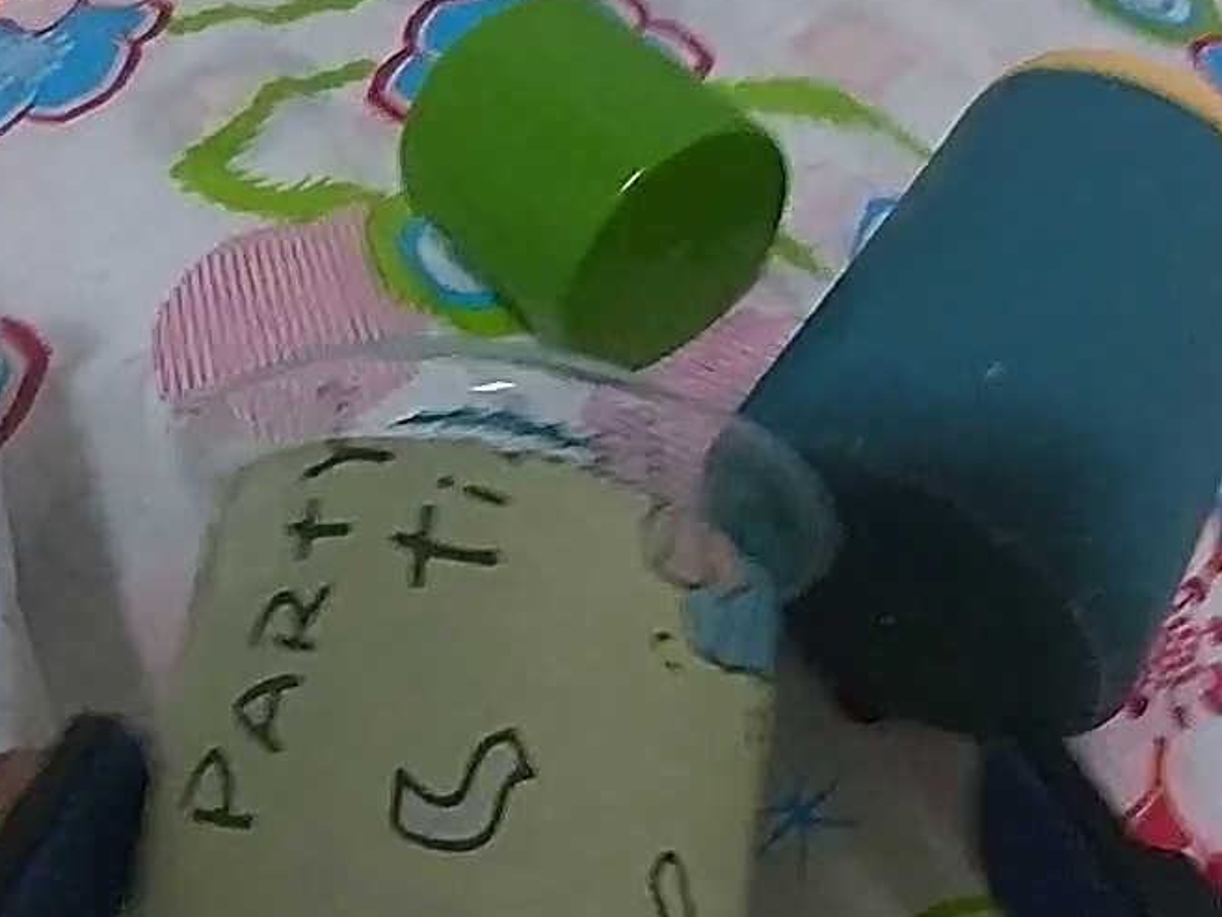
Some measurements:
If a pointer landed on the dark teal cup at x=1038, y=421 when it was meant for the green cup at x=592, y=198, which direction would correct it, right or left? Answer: Left
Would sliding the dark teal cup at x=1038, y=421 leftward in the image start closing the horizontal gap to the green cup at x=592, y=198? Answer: Yes
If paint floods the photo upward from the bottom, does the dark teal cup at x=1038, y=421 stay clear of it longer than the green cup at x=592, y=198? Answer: No
